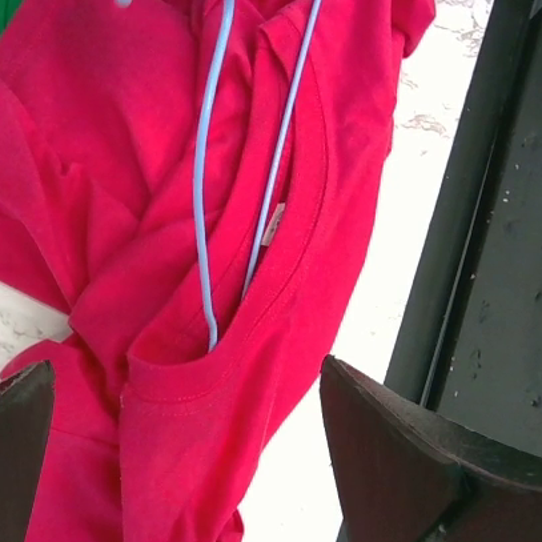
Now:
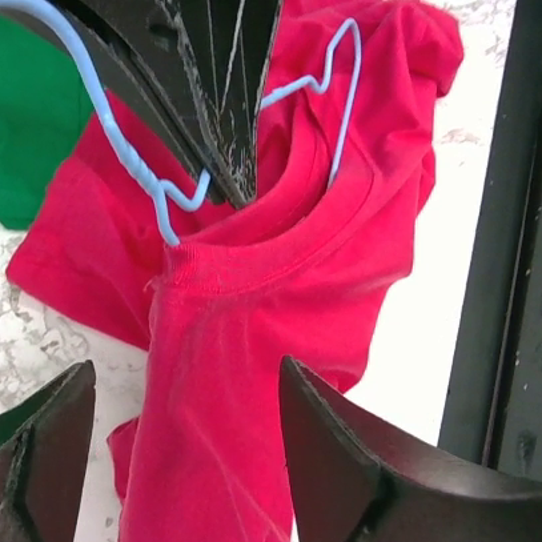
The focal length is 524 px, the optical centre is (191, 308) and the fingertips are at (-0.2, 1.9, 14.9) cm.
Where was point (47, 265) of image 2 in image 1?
out of view
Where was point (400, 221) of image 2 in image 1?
[367, 203]
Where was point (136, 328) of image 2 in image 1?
[53, 285]
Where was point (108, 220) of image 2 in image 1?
[25, 150]
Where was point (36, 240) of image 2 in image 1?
out of view
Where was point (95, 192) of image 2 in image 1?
[10, 114]
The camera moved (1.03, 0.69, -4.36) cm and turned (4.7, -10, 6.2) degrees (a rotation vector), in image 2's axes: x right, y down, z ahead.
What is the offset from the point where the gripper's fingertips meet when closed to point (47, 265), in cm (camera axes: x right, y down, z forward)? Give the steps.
In image 1: out of view, so can't triangulate
Depth ≈ 36.6 cm
Right of the camera = (x − centre x) × depth ÷ focal length = (47 − 191) × 36.6 ÷ 524 = -10.1 cm
Down from the camera = (y − centre y) × depth ÷ focal length = (265 − 308) × 36.6 ÷ 524 = -3.0 cm
From the fingertips = (right, down, depth) − fingertips = (-10.1, -3.0, 36.6) − (-0.2, 1.9, 14.9) = (-9.9, -4.9, 21.7) cm
Between the fingers? no
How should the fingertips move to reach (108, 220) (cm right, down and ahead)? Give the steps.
In image 1: (25, 150)
Lens distortion: small
Corrected for the turn = (25, 150) rotated by (-4.7, 10, -6.2) degrees = (111, 214)
Parallax in y = 214 − 220 = -6 px, too small to triangulate
Depth ≈ 34.8 cm
Right of the camera = (x − centre x) × depth ÷ focal length = (108 − 191) × 34.8 ÷ 524 = -5.5 cm
Down from the camera = (y − centre y) × depth ÷ focal length = (220 − 308) × 34.8 ÷ 524 = -5.8 cm
From the fingertips = (right, down, depth) − fingertips = (-5.5, -5.8, 34.8) − (-0.2, 1.9, 14.9) = (-5.3, -7.7, 19.9) cm
Between the fingers? no
